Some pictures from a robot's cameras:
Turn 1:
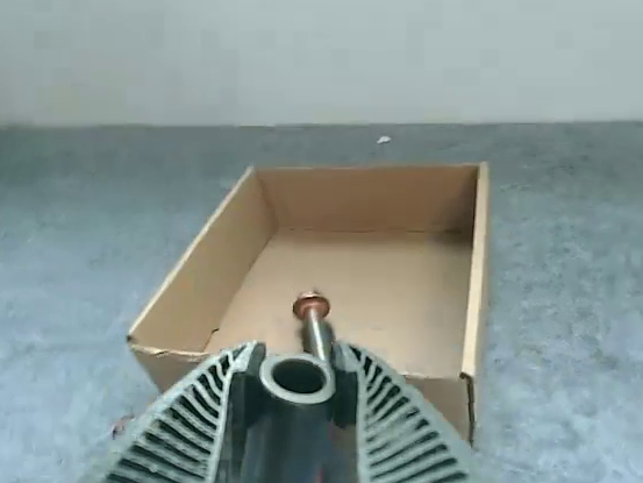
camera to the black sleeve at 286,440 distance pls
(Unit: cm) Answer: 11.3
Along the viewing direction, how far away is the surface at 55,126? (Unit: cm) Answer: 67.2
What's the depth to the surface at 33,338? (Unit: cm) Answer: 33.8
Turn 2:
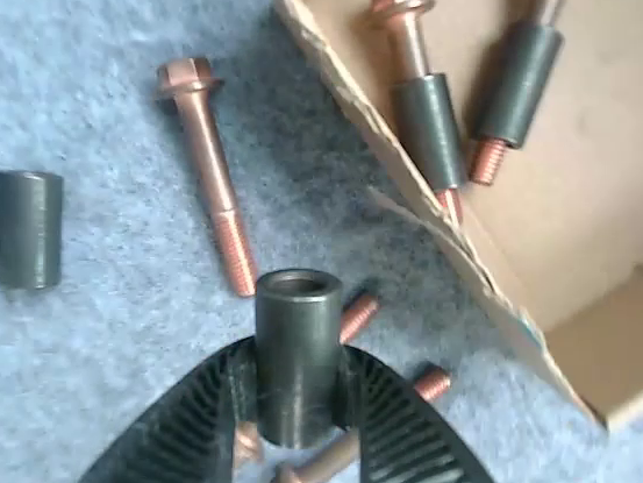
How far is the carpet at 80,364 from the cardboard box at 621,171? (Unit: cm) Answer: 20.0
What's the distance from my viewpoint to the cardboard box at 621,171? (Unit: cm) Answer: 18.3
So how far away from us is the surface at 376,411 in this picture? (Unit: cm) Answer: 9.9
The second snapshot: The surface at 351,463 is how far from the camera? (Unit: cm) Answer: 19.6
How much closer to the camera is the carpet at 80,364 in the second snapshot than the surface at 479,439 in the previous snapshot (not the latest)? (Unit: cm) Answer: 4.1
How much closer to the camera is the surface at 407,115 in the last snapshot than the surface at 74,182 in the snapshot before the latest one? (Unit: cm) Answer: 36.7
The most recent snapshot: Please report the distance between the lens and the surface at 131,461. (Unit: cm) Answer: 8.3
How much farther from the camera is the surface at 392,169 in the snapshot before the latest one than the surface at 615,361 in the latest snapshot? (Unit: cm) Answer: 15.3
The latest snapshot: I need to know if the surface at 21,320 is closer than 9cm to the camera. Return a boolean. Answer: false
